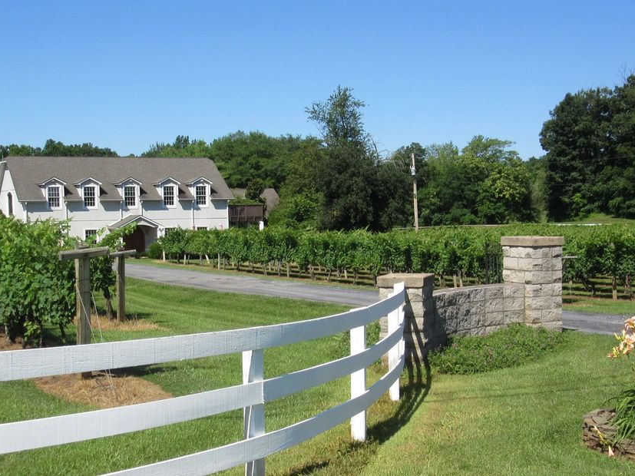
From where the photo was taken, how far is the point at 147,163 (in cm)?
5471

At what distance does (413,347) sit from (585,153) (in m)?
72.2

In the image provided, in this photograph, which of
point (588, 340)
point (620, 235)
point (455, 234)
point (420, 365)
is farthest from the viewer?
point (455, 234)

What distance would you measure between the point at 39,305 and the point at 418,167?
208 feet

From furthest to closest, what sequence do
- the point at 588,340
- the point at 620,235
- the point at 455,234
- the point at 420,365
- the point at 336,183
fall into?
the point at 336,183, the point at 455,234, the point at 620,235, the point at 588,340, the point at 420,365

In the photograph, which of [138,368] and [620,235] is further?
[620,235]

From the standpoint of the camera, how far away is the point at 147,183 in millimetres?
52672

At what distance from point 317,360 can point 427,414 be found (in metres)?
3.66

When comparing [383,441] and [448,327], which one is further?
[448,327]

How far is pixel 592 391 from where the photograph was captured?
733 cm

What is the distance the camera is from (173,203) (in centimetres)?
5265

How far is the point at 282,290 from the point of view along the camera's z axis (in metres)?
26.1

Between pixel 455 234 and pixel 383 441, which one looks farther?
pixel 455 234

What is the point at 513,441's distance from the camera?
5.82 meters

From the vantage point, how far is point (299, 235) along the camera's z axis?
32067 mm

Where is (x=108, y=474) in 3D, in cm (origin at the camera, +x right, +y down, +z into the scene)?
(-92, 105, 332)

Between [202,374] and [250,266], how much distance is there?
88.7 feet

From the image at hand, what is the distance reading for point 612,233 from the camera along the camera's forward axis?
21.3 metres

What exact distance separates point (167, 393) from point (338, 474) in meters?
3.86

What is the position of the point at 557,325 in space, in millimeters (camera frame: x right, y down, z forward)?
(3777, 1376, 11322)

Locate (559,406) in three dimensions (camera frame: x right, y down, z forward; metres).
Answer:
(2.30, 1.61, 6.83)

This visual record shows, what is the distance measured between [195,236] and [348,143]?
684 inches

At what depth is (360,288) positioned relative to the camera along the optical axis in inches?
1070
